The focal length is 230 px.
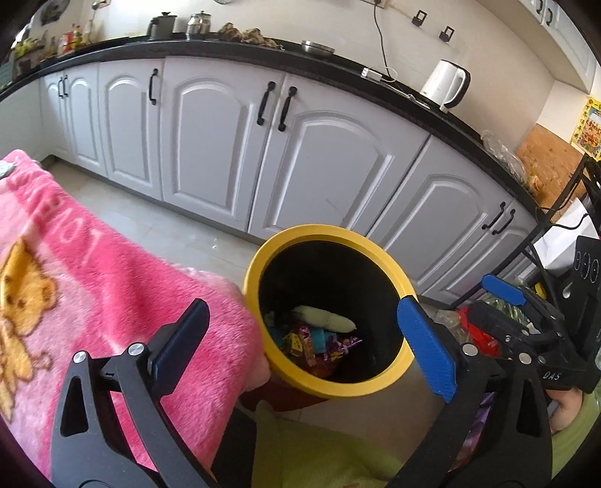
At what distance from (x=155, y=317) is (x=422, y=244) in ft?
2.608

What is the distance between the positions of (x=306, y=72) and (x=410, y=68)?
685 mm

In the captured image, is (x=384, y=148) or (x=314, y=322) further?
(x=384, y=148)

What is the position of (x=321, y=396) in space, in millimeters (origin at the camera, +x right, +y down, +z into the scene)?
(23, 174, 212)

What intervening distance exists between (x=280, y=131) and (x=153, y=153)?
0.514 m

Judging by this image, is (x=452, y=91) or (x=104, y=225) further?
(x=452, y=91)

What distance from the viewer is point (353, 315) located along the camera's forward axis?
17.64 inches

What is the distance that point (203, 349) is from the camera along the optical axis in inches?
6.51

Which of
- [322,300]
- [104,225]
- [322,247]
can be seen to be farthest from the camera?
[322,300]

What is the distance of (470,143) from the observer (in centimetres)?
44.6

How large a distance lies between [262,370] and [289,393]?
0.936 ft

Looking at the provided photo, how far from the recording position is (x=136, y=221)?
2.798 ft

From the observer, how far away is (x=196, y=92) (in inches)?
20.54

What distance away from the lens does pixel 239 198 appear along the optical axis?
76.8 centimetres

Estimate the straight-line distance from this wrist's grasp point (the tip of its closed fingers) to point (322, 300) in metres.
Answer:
0.356

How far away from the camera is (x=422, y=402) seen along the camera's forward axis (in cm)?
63.5

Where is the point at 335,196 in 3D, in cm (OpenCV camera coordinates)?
(10.6, -12.6, 68.6)

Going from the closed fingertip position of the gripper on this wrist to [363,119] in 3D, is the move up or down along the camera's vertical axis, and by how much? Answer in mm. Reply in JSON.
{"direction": "up", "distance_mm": 332}

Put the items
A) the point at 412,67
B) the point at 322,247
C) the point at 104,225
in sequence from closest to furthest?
the point at 104,225 → the point at 322,247 → the point at 412,67

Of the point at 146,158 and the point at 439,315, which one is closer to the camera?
the point at 146,158

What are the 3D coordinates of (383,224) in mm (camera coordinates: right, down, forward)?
(268, -46, 715)

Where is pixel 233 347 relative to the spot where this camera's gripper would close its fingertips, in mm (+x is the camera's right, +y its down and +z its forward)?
(-57, 59, 46)

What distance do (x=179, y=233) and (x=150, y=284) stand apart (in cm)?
80.4

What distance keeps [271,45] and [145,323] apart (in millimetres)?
1025

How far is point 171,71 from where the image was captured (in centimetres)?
47.5

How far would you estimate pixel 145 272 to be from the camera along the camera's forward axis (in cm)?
19.0

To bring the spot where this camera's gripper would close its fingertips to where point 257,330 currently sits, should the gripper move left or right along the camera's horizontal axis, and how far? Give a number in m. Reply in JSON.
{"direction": "left", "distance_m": 0.041}
